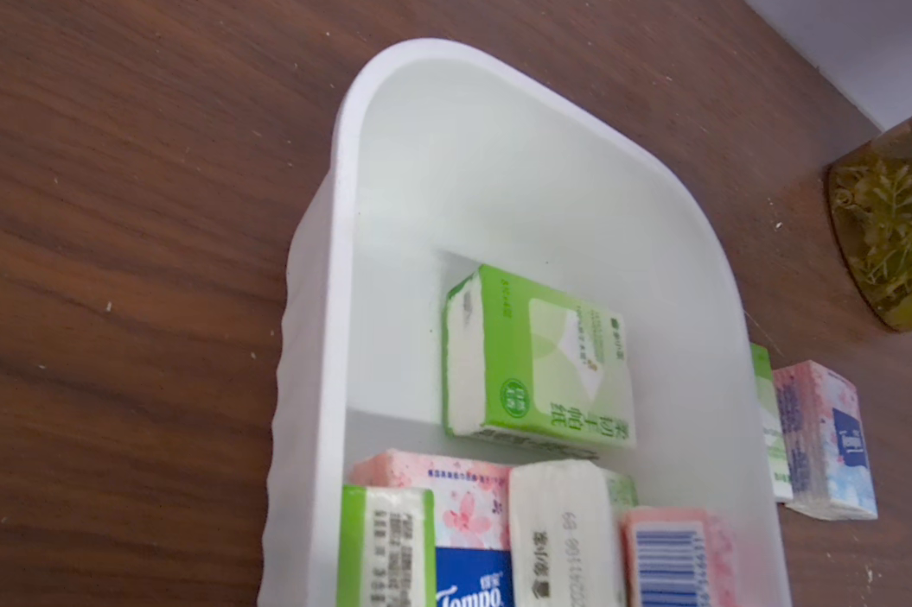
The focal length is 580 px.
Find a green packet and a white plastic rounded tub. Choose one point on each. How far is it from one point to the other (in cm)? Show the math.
Green packet: pixel (538, 384), depth ≈ 19.5 cm
White plastic rounded tub: pixel (480, 172), depth ≈ 20.2 cm
Difference across the image ≈ 7.1 cm
Depth difference = 20.2 − 19.5 = 0.7 cm
Total distance = √(difference across the image² + depth difference²) = √(7.1² + 0.7²) = 7.1 cm
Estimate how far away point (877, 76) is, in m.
0.515
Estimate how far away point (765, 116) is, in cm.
42.3
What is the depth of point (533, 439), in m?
0.203
